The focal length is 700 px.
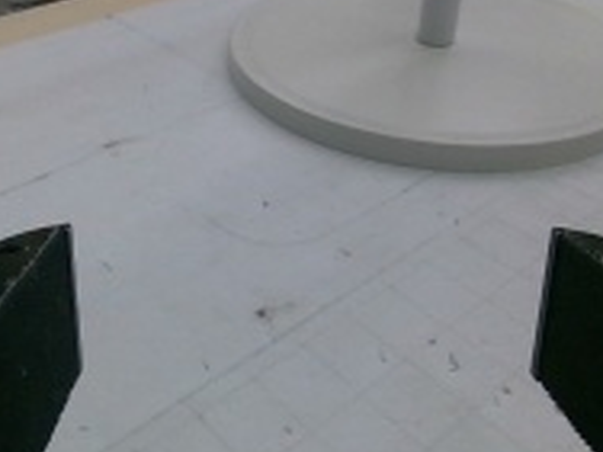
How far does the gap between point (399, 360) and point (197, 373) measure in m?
0.060

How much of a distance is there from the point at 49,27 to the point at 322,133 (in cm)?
19.9

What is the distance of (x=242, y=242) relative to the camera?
249mm

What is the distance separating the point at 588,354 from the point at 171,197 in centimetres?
19.6

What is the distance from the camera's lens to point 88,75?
1.148ft

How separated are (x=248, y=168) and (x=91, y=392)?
0.409 feet

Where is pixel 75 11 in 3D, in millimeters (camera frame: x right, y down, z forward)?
(-140, -133, 421)

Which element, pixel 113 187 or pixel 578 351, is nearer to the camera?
pixel 578 351

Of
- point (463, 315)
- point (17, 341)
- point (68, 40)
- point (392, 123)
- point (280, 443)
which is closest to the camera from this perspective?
point (17, 341)

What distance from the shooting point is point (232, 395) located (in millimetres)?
195

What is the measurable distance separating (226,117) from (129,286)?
120 millimetres

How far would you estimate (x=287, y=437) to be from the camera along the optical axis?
7.28 inches

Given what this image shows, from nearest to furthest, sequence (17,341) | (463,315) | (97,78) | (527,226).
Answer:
(17,341), (463,315), (527,226), (97,78)

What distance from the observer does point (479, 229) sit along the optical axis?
0.859 ft

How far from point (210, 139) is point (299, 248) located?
8.3 cm

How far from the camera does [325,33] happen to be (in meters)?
0.369

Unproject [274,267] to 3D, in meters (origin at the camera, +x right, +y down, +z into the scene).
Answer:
(-0.010, 0.014, 0.239)

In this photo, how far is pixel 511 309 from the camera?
0.229m

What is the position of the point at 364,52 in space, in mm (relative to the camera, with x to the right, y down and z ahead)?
(30, -86, 352)

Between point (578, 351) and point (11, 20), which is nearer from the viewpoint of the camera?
point (578, 351)

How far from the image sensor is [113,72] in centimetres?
35.3

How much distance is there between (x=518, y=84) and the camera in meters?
0.331

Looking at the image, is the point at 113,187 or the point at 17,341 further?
the point at 113,187
